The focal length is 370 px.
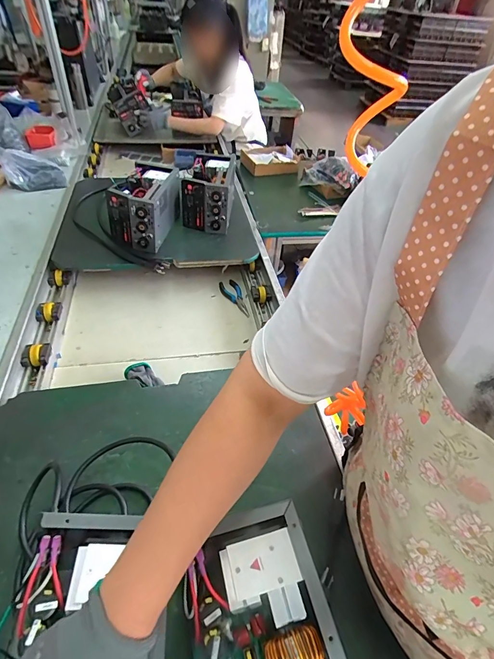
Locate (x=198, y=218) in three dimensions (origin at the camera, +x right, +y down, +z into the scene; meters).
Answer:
(-0.151, -0.346, 1.143)

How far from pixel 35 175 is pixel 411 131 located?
1.44m

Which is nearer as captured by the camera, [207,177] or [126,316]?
[126,316]

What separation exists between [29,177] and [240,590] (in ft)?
4.66

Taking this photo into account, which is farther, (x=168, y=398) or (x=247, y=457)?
(x=168, y=398)

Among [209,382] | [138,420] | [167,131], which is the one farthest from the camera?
[167,131]

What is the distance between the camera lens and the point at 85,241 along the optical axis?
3.442ft

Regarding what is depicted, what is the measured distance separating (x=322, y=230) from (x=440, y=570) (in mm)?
1158

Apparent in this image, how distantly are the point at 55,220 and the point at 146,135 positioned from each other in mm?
823

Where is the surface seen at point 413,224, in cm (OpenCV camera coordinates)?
(9.8, -6.2, 21.4)

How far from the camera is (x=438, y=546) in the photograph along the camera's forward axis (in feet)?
0.76

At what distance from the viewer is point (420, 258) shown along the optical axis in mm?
214

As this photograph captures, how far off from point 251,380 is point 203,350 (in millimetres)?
572

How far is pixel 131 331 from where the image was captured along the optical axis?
3.096 ft

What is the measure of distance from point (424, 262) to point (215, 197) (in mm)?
992

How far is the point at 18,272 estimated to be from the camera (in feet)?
3.20

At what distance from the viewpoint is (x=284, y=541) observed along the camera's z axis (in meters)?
0.41

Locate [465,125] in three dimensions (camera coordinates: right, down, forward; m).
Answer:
(0.114, -0.106, 0.190)

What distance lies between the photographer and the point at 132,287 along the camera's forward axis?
3.463 ft

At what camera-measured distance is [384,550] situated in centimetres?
29.3

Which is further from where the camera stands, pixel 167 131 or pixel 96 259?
pixel 167 131

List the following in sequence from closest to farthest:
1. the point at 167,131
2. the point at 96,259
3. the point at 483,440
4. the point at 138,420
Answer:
1. the point at 483,440
2. the point at 138,420
3. the point at 96,259
4. the point at 167,131

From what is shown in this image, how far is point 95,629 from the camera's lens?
0.29 metres
